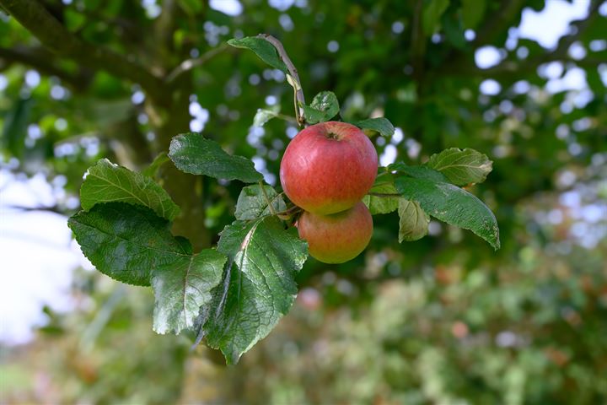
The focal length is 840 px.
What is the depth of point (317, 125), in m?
0.623
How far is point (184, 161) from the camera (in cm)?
60.7
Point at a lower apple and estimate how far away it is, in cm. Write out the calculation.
Pixel: (336, 234)
Opposite edges: (300, 237), (372, 227)
Size in the image = sqrt((372 - 300)**2 + (237 - 227)**2) = 73 px
True size ~ 5.5 cm
Depth = focal length * true size / size in the image = 840 * 5.5 / 73 = 63.3 cm
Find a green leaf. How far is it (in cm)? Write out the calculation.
Pixel: (253, 283)
Opposite edges: (226, 359), (278, 219)
Size in the image = sqrt((278 - 226)**2 + (359 - 219)**2) = 149 px
True size ~ 10.5 cm
Depth = focal length * true size / size in the image = 840 * 10.5 / 149 = 59.2 cm
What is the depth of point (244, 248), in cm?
60.8
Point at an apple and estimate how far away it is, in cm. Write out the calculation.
Pixel: (328, 167)
Opposite edges: (284, 191), (372, 143)
Size in the image = sqrt((372 - 284)**2 + (191 - 143)**2) = 100 px
True size ~ 7.2 cm
Depth = focal length * true size / size in the image = 840 * 7.2 / 100 = 60.5 cm
